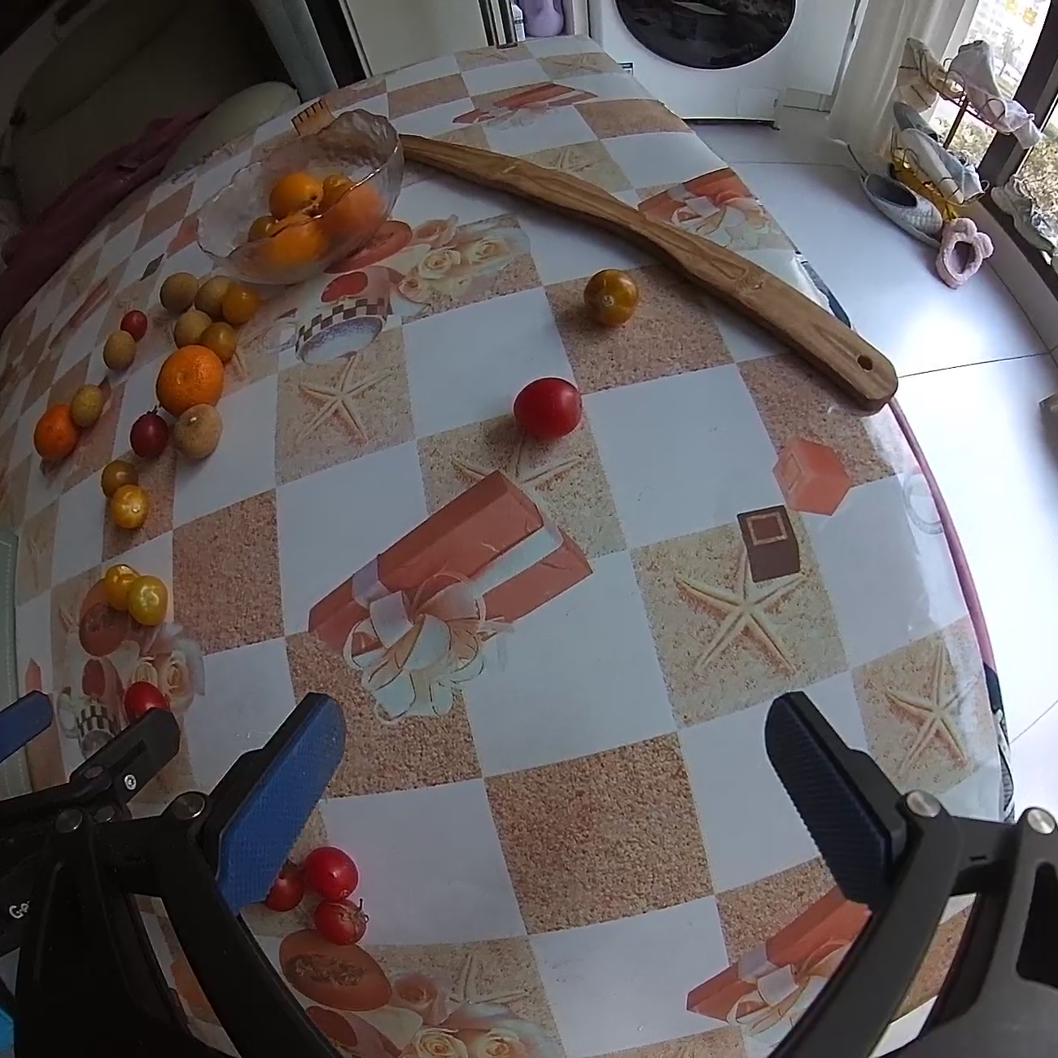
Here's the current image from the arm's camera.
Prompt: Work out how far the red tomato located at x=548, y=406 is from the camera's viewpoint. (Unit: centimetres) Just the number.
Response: 16.9

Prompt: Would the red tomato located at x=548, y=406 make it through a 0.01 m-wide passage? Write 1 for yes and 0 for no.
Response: 0

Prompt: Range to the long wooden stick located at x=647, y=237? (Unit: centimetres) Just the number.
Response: 19.5

